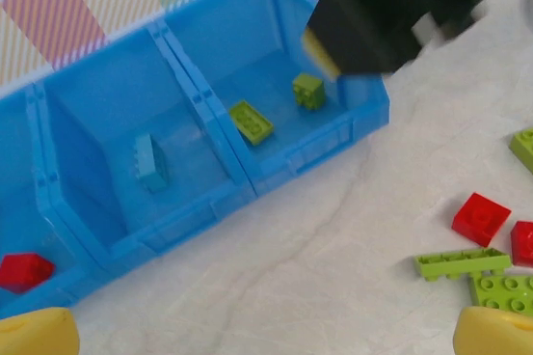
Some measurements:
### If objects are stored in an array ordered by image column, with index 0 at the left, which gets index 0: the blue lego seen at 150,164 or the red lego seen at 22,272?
the red lego

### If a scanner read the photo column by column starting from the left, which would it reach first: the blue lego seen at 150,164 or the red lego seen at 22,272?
the red lego

